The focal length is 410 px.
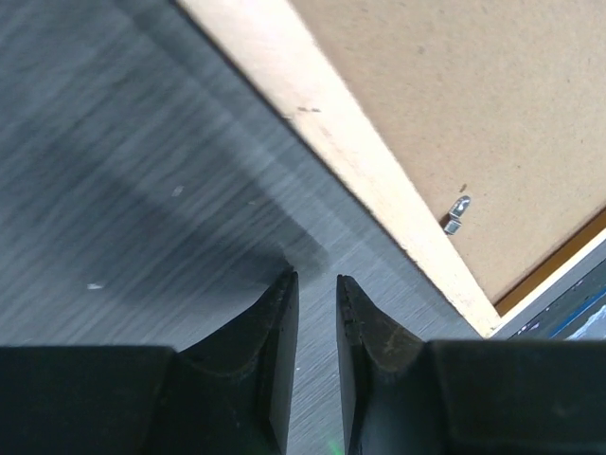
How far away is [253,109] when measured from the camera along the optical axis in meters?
0.103

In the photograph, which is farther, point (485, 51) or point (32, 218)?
point (485, 51)

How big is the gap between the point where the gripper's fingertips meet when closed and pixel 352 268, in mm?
20

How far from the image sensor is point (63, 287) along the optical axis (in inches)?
4.39

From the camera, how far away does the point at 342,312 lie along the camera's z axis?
4.12 inches

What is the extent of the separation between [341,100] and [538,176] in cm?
12.0

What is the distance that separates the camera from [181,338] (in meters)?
0.145

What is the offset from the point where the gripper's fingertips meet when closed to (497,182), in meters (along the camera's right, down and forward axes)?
(0.074, -0.037, 0.011)

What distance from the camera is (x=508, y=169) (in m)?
0.159

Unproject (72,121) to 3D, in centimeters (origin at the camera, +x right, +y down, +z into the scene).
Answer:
(-4.9, -2.2, 8.8)

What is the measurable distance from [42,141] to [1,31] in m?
0.022

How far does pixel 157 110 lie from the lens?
9.4 centimetres

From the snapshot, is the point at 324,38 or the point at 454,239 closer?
the point at 324,38

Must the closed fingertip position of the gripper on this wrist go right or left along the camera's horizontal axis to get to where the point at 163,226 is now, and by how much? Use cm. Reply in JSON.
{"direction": "left", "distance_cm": 4.3}

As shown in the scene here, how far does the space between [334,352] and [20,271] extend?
13.8 centimetres

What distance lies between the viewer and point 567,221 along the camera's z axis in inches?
8.38

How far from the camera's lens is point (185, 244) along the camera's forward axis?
0.121 meters

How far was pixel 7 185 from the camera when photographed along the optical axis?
90 mm

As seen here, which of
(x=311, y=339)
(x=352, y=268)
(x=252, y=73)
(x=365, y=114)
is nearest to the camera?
(x=252, y=73)

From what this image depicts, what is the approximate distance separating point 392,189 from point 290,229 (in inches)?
1.40

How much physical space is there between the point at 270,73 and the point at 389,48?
0.038 metres

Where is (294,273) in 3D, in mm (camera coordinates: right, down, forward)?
(-3, 16, 147)

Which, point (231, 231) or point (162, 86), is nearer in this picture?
point (162, 86)

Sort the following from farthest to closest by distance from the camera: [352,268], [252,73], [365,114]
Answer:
[352,268], [365,114], [252,73]

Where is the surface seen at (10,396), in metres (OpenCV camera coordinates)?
(-0.022, 0.013, 0.032)

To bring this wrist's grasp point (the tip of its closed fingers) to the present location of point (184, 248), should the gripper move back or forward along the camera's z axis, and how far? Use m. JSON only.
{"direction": "back", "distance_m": 0.028}
